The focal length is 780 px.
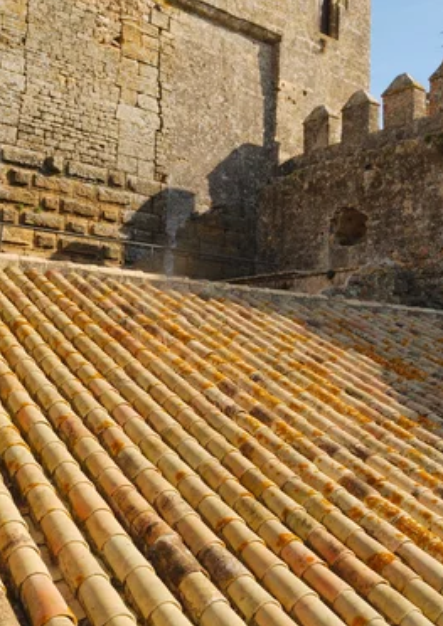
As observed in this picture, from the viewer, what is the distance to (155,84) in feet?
39.1

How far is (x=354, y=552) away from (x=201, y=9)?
1074 cm

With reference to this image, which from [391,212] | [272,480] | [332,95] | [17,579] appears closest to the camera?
[17,579]

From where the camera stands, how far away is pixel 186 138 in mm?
12232

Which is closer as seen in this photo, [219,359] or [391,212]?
[219,359]

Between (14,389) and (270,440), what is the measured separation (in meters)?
1.52

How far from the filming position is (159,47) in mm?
12023

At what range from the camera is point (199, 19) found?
1269 cm

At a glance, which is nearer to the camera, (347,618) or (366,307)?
(347,618)

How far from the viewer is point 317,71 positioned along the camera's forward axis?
14460 millimetres

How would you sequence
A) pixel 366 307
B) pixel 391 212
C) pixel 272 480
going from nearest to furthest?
1. pixel 272 480
2. pixel 366 307
3. pixel 391 212

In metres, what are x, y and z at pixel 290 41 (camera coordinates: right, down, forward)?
(1.28, -5.04, 14.00)

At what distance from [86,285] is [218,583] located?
146 inches

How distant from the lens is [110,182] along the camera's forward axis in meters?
11.3

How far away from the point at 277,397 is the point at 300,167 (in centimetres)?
810

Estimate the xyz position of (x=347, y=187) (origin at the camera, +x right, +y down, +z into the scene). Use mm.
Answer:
(1941, -1927, 11759)

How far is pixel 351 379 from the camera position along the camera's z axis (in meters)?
6.33

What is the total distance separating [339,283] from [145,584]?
8434mm

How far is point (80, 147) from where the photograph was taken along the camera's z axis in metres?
11.0

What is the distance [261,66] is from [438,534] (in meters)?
10.9

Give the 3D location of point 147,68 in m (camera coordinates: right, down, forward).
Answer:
(-1.16, -3.82, 11.86)

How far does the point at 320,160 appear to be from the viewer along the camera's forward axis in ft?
40.7

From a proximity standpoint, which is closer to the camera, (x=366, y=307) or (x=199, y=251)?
(x=366, y=307)
